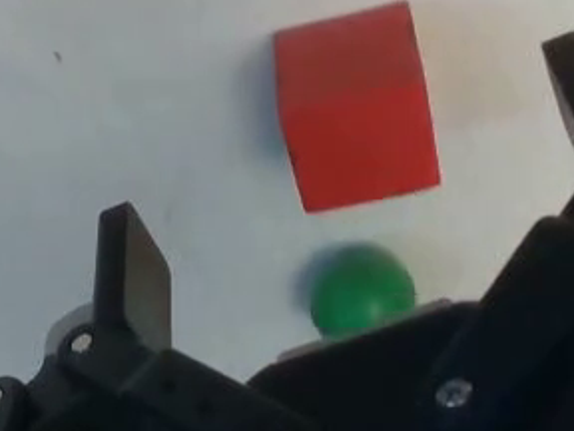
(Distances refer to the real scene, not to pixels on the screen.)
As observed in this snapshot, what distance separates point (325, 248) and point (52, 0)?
0.514 ft

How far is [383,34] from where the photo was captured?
0.429m

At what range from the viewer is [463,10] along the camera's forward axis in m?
0.446

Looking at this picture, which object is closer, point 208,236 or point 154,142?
point 154,142

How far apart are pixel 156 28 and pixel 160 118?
39mm

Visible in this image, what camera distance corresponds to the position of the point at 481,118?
0.476 metres

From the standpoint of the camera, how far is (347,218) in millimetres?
505

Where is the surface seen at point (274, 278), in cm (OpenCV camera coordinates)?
(-0.5, 2.7, 52.5)

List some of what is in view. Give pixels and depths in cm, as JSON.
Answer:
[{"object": "small green ball", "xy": [363, 290], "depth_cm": 49.0}, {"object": "red cube", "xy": [359, 108], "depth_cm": 41.0}]

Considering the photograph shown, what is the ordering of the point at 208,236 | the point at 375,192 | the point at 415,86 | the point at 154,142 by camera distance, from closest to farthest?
the point at 415,86 < the point at 375,192 < the point at 154,142 < the point at 208,236

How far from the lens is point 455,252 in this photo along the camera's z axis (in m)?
0.520

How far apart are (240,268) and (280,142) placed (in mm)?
69

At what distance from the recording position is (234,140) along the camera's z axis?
477 mm

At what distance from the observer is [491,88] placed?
1.534 ft

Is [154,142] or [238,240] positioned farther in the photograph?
[238,240]

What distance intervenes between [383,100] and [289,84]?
33 mm

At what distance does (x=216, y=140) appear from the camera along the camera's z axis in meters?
0.477

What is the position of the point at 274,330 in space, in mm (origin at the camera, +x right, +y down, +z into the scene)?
(-6, 52, 546)
